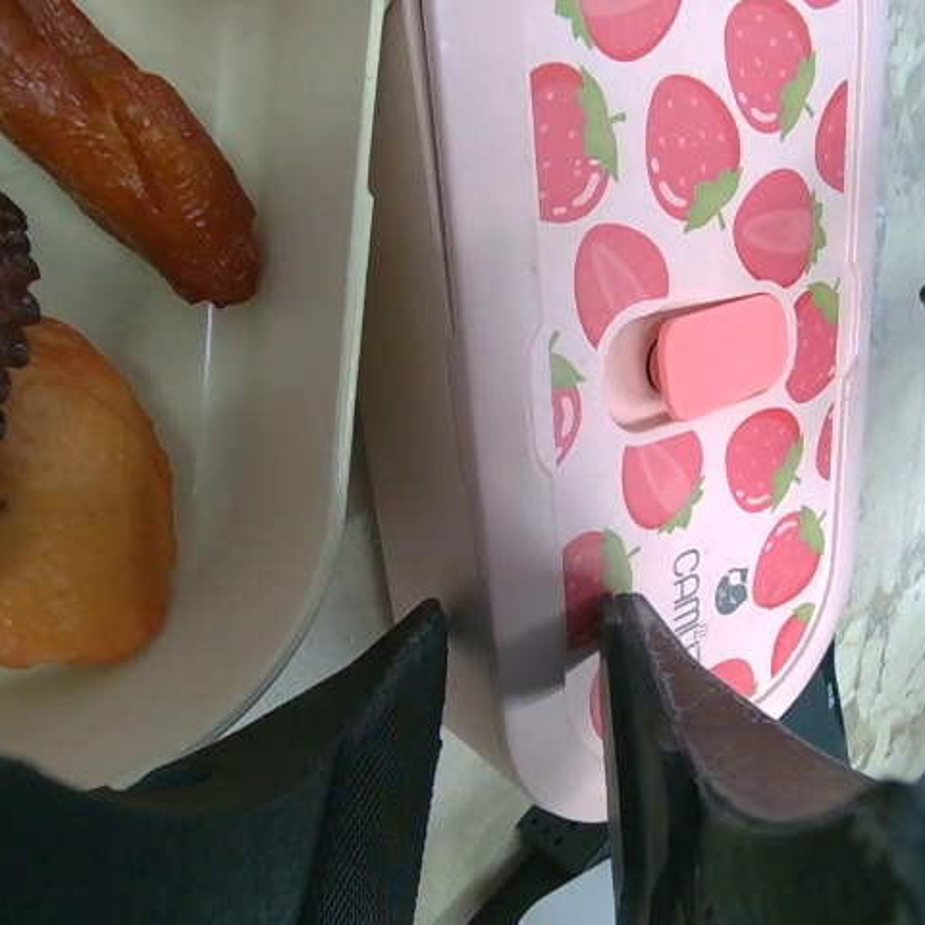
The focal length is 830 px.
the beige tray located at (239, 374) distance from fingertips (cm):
6.4
